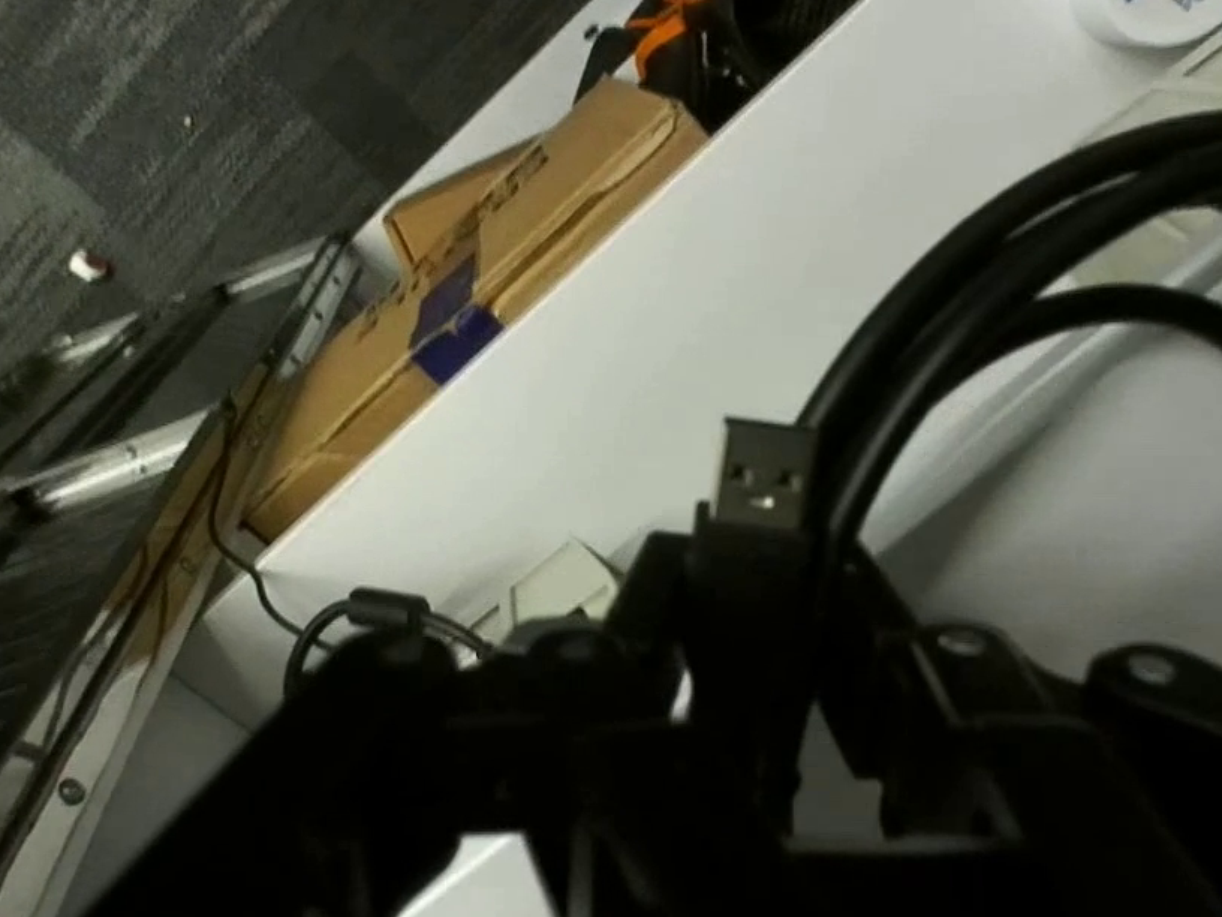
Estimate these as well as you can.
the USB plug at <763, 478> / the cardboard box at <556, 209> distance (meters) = 0.456
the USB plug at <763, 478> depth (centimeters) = 15.7
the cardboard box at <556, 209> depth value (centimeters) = 58.1
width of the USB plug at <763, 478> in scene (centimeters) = 1.3
